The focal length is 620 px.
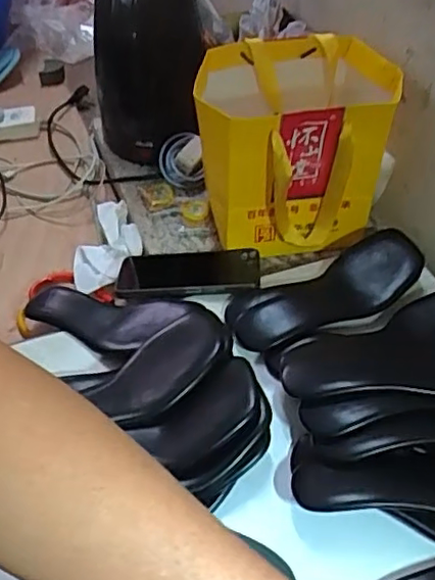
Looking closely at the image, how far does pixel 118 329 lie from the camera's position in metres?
0.61

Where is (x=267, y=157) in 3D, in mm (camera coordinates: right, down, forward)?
(51, -137, 638)

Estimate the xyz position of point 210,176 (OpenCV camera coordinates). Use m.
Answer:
(-0.008, -0.129, 0.696)

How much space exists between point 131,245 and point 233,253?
0.13m

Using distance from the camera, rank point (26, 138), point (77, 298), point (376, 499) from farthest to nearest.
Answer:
point (26, 138) > point (77, 298) > point (376, 499)

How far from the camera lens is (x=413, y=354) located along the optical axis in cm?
56.7

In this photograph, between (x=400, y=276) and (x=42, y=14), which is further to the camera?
(x=42, y=14)

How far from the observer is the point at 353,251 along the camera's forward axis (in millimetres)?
697

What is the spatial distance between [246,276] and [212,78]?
23.1 centimetres

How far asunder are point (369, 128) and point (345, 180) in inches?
2.38

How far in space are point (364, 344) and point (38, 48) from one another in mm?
892

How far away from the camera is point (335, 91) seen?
2.506 ft

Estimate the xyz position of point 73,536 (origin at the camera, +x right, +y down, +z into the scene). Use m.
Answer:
(-0.056, 0.095, 0.238)

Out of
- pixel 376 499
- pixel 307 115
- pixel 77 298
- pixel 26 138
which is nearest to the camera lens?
pixel 376 499

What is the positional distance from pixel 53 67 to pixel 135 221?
1.418 feet

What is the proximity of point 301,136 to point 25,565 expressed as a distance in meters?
0.50

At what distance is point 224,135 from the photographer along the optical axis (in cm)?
63.1

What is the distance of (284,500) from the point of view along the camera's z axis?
0.53m

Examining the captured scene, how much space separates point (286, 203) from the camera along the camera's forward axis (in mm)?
689

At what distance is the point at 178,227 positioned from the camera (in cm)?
78.2

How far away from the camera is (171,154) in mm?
818

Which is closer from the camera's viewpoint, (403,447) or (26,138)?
(403,447)

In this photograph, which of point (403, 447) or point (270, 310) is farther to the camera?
point (270, 310)
